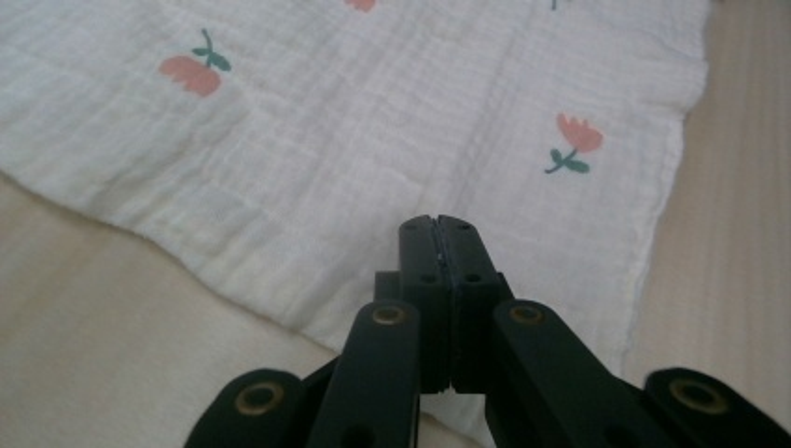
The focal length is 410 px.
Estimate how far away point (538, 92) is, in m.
0.154
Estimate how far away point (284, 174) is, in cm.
12.0
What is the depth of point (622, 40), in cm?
17.4
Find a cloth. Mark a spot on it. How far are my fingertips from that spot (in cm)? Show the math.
Where the fingertips would meet: at (430, 251), depth ≈ 11.4 cm
Cloth: at (250, 127), depth ≈ 12.5 cm
Forward = object depth - fingertip depth = 12.5 - 11.4 = 1.1 cm
Right of the fingertips ≈ -5.4 cm
Down from the fingertips ≈ -3.7 cm
Distance = √(forward² + right² + down²) = √(1.1² + (-5.4)² + (-3.7)²) = 6.6 cm
